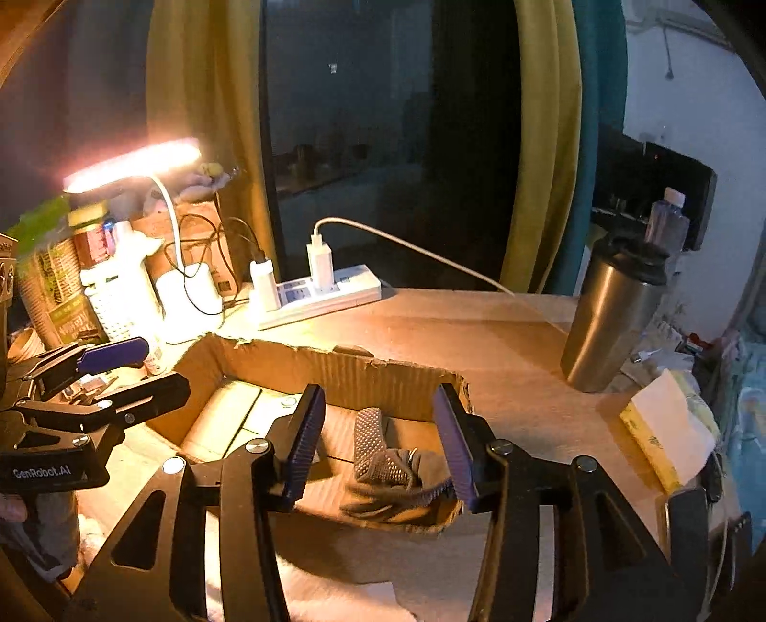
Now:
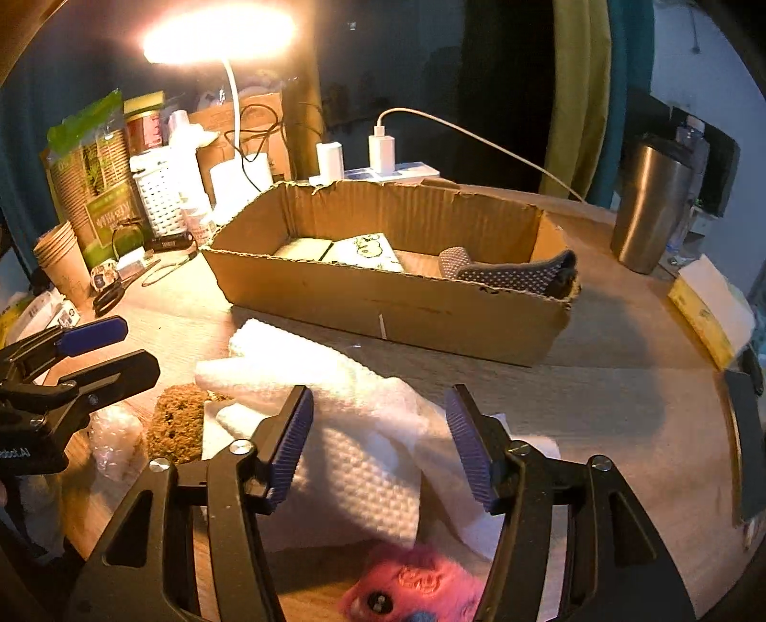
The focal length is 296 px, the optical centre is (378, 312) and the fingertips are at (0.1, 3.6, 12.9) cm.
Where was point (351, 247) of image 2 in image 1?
[274, 404]
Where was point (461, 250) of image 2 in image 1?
[376, 415]
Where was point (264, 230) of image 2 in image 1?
[197, 380]
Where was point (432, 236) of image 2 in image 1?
[350, 395]
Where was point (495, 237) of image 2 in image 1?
[413, 399]
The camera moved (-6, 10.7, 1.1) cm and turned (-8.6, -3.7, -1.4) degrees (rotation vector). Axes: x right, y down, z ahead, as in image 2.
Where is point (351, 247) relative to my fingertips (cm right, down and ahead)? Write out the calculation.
Match in image 1: (274, 404)
Lens distortion: too large to triangulate
Depth by eye ~ 24.6 cm
Right of the camera = (x - centre x) * depth / focal length = (351 - 378) * 24.6 / 296 = -2.2 cm
Down from the camera = (y - centre y) * depth / focal length = (247 - 312) * 24.6 / 296 = -5.4 cm
From the fingertips = (right, down, depth) - fingertips = (-2.2, -5.4, 24.6) - (0.1, 3.6, 12.9) = (-2.3, -9.0, 11.7) cm
If I closed now, would that point be between the fingertips? no
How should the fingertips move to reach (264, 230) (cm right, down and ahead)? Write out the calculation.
Match in image 1: (197, 380)
Lens distortion: too large to triangulate
Depth by eye ~ 27.0 cm
Right of the camera ~ -11.2 cm
Down from the camera ~ -8.1 cm
From the fingertips = (right, down, depth) - fingertips = (-11.2, -8.1, 27.0) - (0.1, 3.6, 12.9) = (-11.3, -11.7, 14.1) cm
If I closed now, would that point be between the fingertips? no
